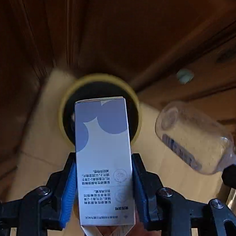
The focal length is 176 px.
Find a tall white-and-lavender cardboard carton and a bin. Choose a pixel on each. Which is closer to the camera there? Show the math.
Tall white-and-lavender cardboard carton: pixel (102, 158), depth ≈ 10.7 cm
Bin: pixel (135, 104), depth ≈ 52.5 cm
Comparison: 10.7 < 52.5
Answer: tall white-and-lavender cardboard carton
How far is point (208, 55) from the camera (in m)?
0.268
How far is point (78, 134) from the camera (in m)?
0.114
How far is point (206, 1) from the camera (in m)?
0.167
